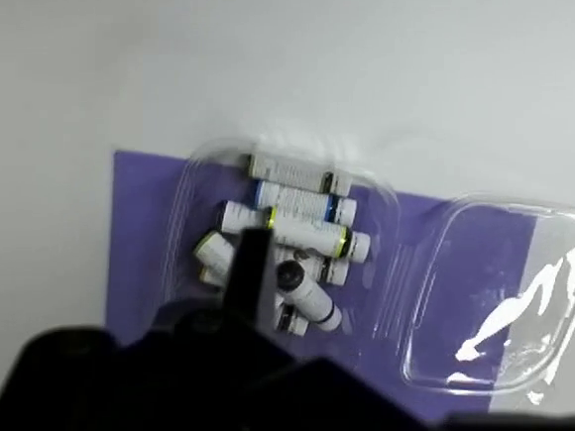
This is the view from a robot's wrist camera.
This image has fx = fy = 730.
How far back from the lens is the lid at <467, 292>? Answer in a sentence.
The lid at <467, 292> lies at roughly 580 mm from the camera.

Depth to the surface at <502, 134>, please. Answer in a sentence.
The distance between the camera and the surface at <502, 134> comes out to 529 mm.

distance camera the box at <392, 233>
Tell me briefly.
The box at <392, 233> is at a depth of 565 mm.

I'm checking: the surface at <562, 10> further than 300 mm from the camera? Return a boolean.
True

Report the depth value at the surface at <80, 270>. Answer in a sentence.
Measured from the camera, the surface at <80, 270> is 610 mm away.

Could you estimate how far the surface at <556, 373> is from the camera? Answer in a sentence.
The distance from the camera to the surface at <556, 373> is 605 mm.

Where along the depth axis is the surface at <164, 285>, counting from the camera? Answer in a sentence.
The distance between the camera and the surface at <164, 285> comes out to 606 mm.

